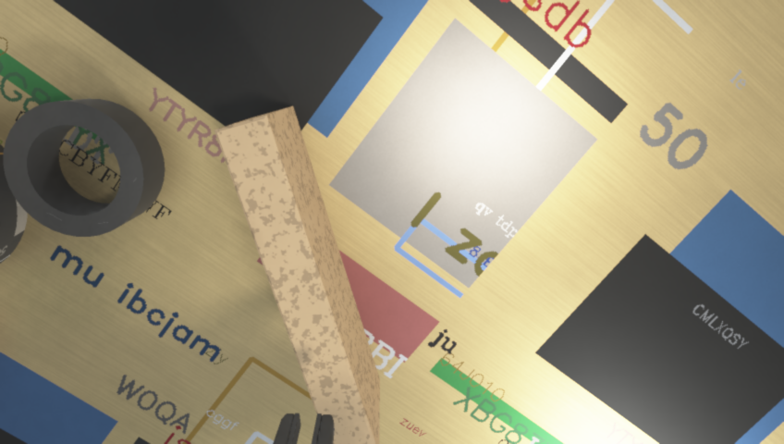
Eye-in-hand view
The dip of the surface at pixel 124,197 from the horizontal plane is 0°.
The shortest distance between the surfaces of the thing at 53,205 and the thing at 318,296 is 4 centimetres.
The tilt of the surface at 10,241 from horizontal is 84°.
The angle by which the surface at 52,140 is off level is 90°.
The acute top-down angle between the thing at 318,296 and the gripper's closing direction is 75°.
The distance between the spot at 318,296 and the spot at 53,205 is 10 centimetres.
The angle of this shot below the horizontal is 75°.
